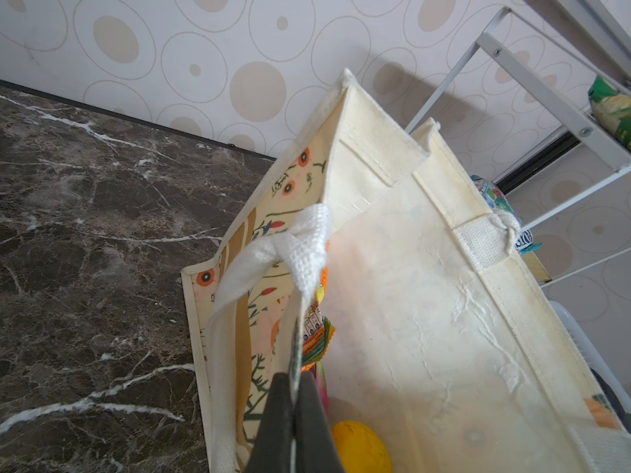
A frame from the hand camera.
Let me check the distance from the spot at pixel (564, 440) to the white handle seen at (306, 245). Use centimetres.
24

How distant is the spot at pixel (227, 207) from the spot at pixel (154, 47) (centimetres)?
25

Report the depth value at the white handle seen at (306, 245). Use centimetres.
10

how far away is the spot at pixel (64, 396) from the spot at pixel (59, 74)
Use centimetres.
44

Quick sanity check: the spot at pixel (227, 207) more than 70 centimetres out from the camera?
no

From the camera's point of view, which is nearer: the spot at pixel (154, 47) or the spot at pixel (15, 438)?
spot at pixel (15, 438)

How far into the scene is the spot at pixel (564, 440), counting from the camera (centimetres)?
20

